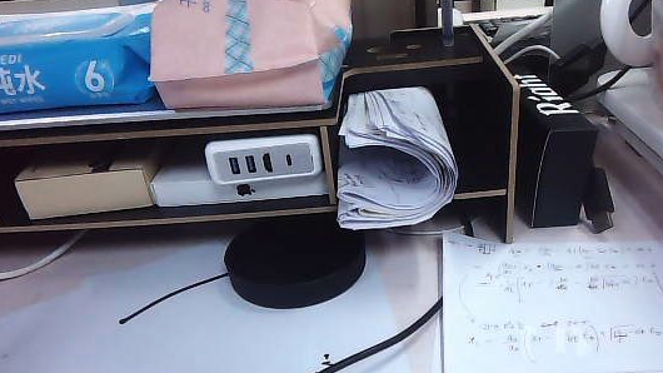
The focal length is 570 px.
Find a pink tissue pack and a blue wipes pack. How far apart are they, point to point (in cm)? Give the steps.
Pink tissue pack: pixel (254, 35), depth ≈ 35.4 cm
Blue wipes pack: pixel (88, 56), depth ≈ 36.7 cm
Difference in the image plane ≈ 11.0 cm
Depth difference = 36.7 - 35.4 = 1.3 cm
Distance = √(difference in the image plane² + depth difference²) = √(11.0² + 1.3²) = 11.1 cm
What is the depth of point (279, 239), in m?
0.418
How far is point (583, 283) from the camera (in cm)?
37.4
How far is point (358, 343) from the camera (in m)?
0.339
